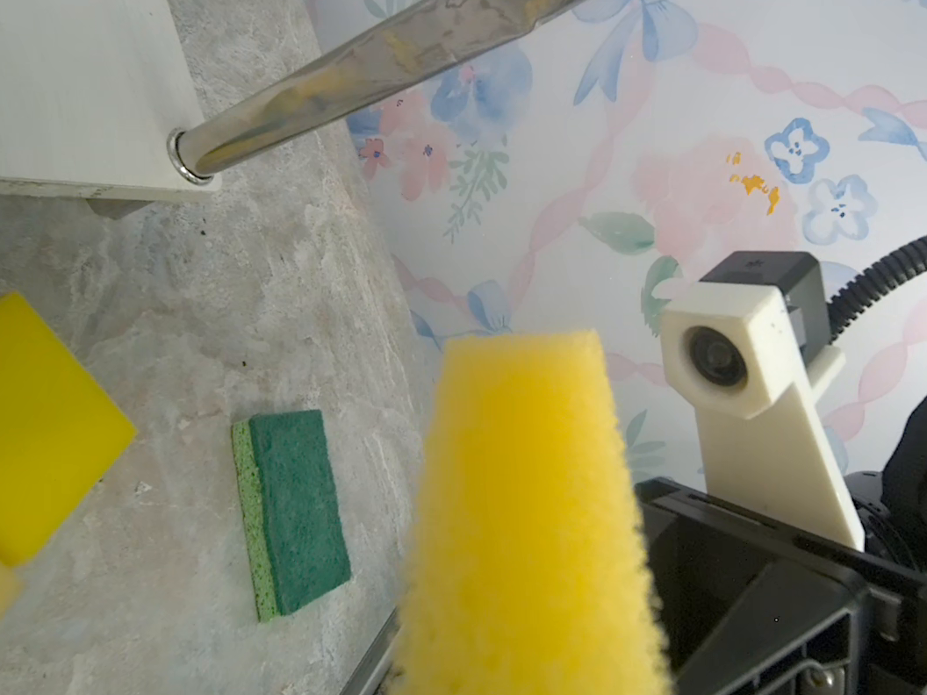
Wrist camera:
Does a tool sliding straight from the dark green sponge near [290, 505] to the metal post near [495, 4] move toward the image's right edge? yes
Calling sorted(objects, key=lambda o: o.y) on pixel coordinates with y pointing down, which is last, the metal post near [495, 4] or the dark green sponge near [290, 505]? the dark green sponge
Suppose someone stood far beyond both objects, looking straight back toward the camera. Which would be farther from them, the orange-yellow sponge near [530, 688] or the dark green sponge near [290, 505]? the orange-yellow sponge
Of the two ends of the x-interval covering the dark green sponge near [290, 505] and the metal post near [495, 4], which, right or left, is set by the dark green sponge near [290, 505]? left
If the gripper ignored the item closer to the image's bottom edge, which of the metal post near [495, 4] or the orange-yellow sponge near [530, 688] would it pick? the metal post
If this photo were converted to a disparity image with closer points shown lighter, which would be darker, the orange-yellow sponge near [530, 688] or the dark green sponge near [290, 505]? the dark green sponge
